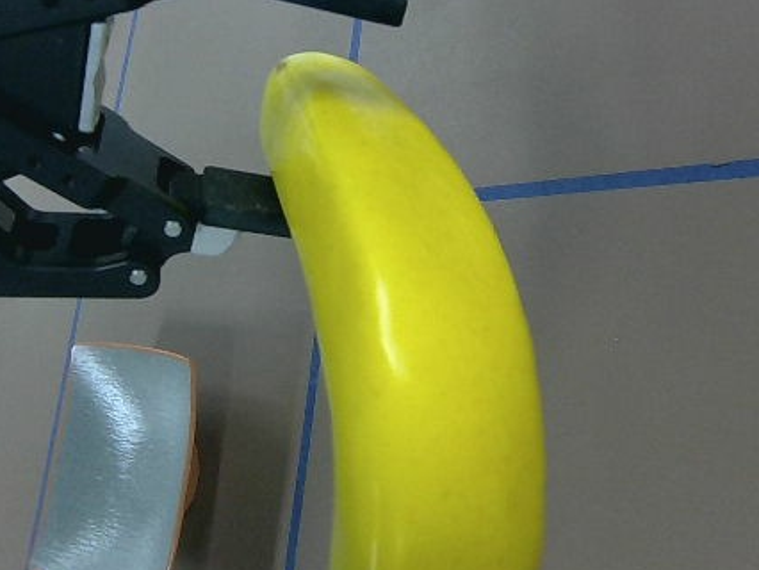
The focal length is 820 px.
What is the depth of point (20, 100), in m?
0.200
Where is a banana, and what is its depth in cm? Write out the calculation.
Position in the image: (419, 312)
Edges: (323, 351), (523, 320)
Span in pixels = √((523 − 323)² + (351 − 320)²) = 202 px
Physical span ≈ 3.9 cm
Distance = focal length × physical span ÷ span in pixels = 820 × 3.9 ÷ 202 = 15.8 cm
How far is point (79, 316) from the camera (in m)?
0.924
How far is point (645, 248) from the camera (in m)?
0.472
